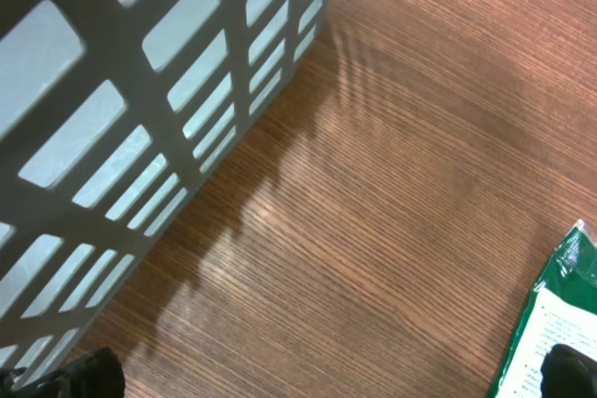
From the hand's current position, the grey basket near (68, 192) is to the left.
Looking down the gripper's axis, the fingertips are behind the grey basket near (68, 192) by 2.1 cm.
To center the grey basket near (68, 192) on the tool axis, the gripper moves 6.4 cm left and 3.6 cm up.
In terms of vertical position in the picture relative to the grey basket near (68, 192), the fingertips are further down.
